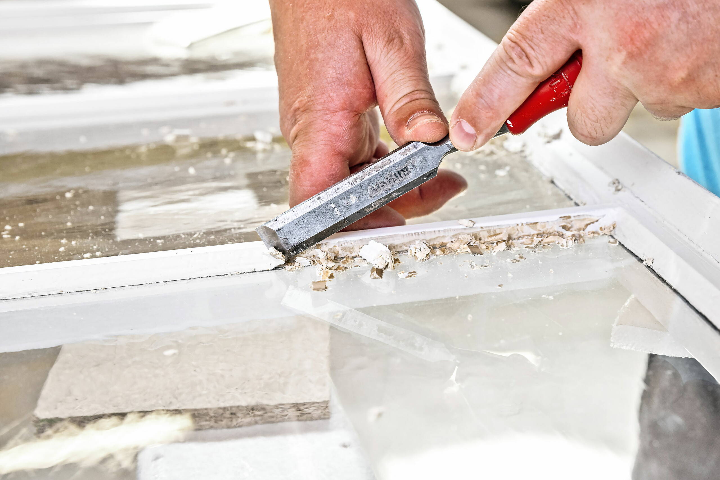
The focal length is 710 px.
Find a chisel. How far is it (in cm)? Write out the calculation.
Pixel: (400, 174)
Endpoints: (267, 243), (581, 65)
Span in pixels = √((581 − 267)² + (243 − 65)²) = 361 px
Physical span ≈ 22.0 cm
Depth = focal length × physical span / span in pixels = 710 × 22.0 / 361 = 43.3 cm
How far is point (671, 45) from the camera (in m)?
0.369
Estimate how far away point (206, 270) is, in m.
0.449
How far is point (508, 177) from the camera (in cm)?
57.5
